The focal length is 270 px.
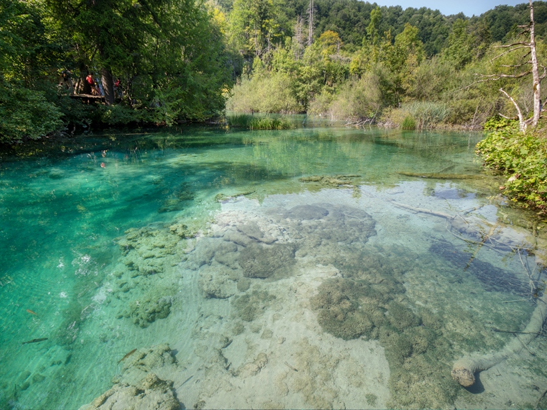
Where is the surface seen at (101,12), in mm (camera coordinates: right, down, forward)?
(-7685, -8618, 12102)

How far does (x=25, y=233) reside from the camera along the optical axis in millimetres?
3661

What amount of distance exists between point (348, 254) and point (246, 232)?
56.2 inches

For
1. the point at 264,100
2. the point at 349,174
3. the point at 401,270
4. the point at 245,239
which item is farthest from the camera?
the point at 264,100

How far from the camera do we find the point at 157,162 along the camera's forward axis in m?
8.29

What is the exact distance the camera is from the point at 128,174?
6745mm

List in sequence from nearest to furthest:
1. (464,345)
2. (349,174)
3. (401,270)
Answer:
1. (464,345)
2. (401,270)
3. (349,174)

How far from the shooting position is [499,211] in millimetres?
4594

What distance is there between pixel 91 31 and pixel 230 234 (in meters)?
14.4

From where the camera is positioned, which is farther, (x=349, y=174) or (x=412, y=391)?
(x=349, y=174)

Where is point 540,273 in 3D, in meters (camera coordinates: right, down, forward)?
(2.86, 0.74, 2.96)

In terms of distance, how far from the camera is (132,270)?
119 inches

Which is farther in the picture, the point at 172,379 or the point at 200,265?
the point at 200,265

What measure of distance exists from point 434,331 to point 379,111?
870 inches

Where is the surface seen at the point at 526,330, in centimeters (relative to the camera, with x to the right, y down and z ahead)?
(205, 102, 224)

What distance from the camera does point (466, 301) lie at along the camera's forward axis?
101 inches

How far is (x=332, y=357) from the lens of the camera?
2.02 metres

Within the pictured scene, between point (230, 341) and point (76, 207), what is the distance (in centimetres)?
401

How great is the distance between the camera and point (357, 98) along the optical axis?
2225 centimetres

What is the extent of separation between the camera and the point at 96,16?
457 inches

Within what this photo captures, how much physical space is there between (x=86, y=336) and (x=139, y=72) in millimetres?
15572

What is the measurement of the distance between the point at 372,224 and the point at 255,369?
2.90 metres
